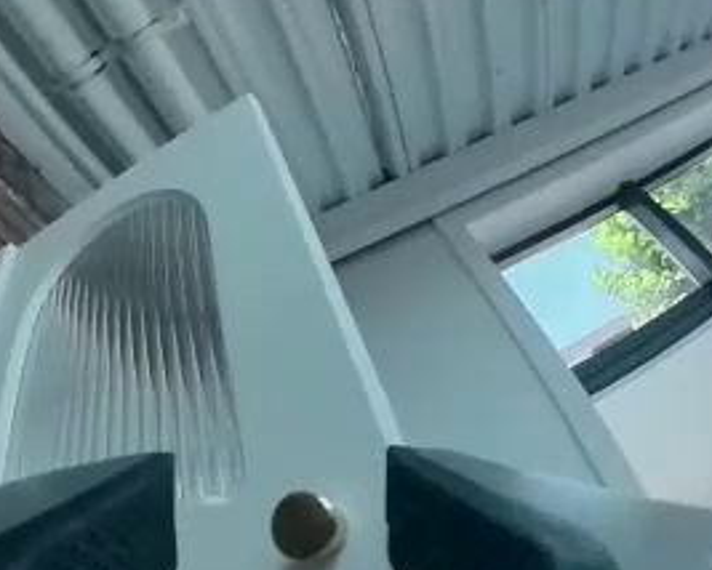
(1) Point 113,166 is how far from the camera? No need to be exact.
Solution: ~39 in
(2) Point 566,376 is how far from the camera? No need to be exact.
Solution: ~53 in
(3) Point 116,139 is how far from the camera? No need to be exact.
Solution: ~35 in
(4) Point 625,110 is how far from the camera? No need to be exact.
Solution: ~69 in
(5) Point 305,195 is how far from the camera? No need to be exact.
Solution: ~72 in
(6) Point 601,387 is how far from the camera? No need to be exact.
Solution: ~61 in
